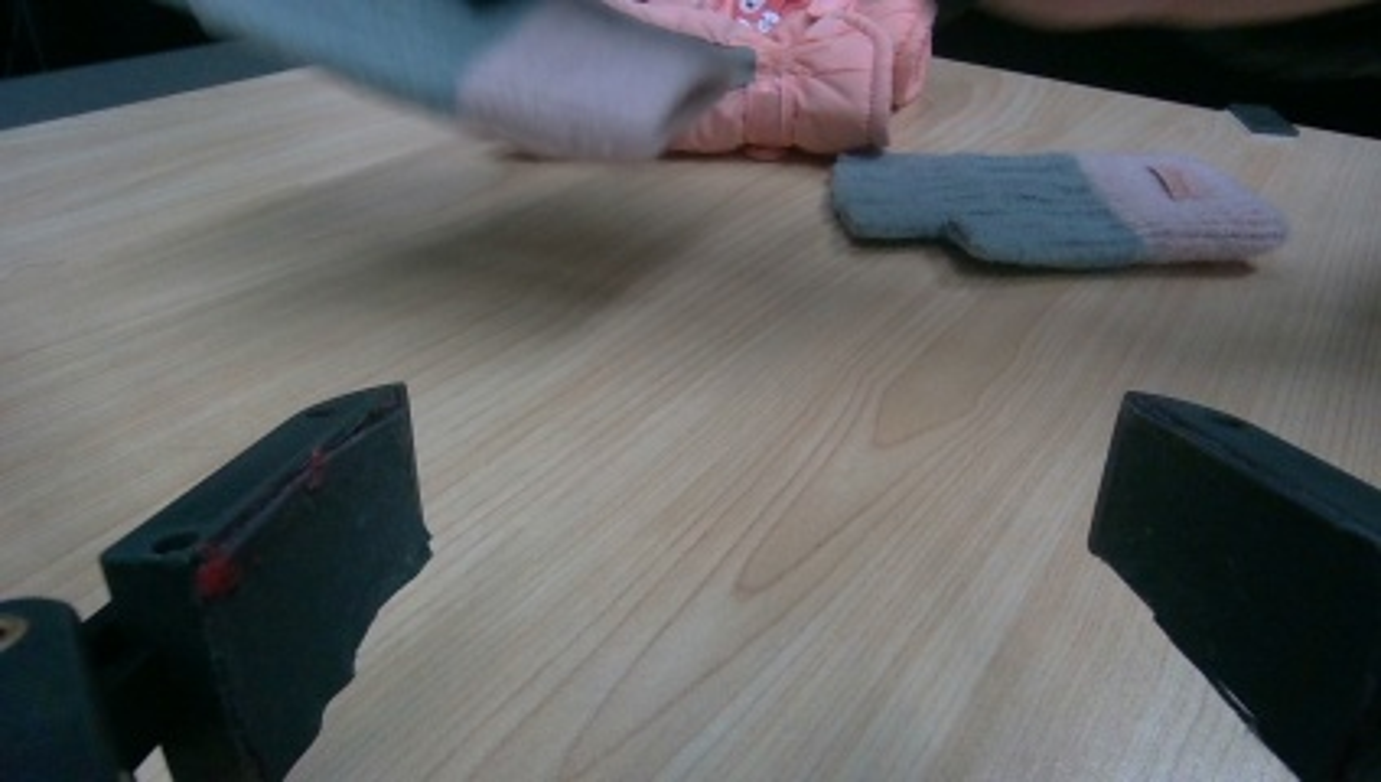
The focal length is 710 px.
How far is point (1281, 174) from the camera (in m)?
0.328
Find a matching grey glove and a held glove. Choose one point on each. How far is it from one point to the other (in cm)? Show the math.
Matching grey glove: pixel (1050, 206), depth ≈ 27.5 cm
Held glove: pixel (535, 63), depth ≈ 18.9 cm
Difference in the image plane ≈ 18.3 cm
Depth difference = 27.5 - 18.9 = 8.6 cm
Total distance = √(difference in the image plane² + depth difference²) = √(18.3² + 8.6²) = 20.2 cm
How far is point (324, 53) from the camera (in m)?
0.182
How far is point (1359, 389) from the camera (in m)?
0.203
